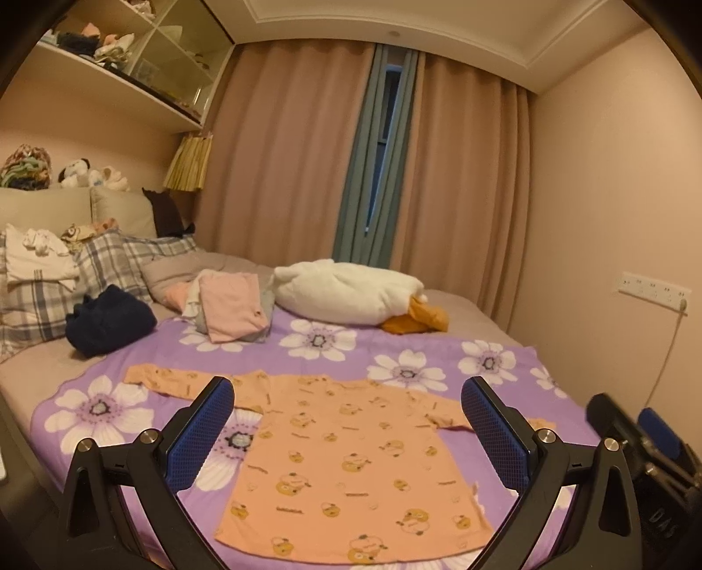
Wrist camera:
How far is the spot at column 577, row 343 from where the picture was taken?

Roughly 38.8 in

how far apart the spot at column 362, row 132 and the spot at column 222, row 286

Roughly 51.7 in

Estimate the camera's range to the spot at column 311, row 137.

Roughly 59.5 in

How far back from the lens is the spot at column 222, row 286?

Roughly 32.6 in

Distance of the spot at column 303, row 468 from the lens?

Roughly 14.1 in

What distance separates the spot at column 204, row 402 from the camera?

Roughly 3.3 in

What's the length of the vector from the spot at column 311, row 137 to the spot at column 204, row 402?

Roughly 71.5 in

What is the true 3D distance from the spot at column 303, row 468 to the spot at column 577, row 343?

Roughly 53.3 in

